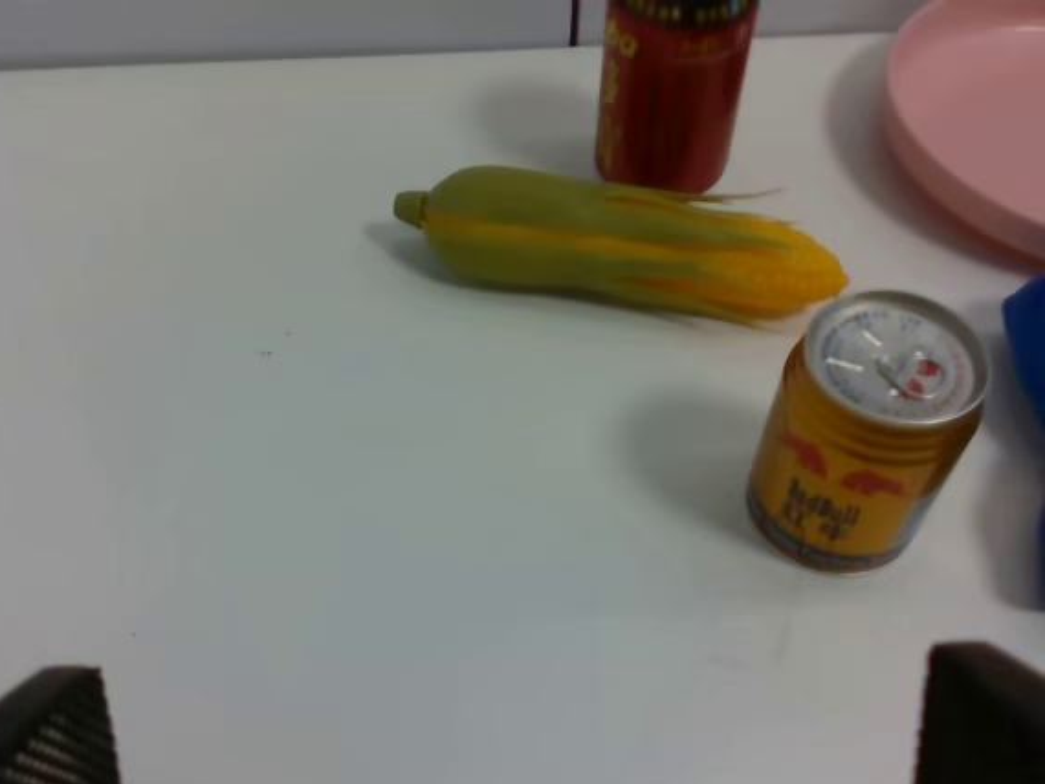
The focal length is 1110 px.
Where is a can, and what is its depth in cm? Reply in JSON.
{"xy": [880, 398], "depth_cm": 34.8}
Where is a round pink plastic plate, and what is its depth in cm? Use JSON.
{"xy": [965, 77], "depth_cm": 59.7}
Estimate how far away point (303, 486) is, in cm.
43.4
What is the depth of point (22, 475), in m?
0.439
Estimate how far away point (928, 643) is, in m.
0.387
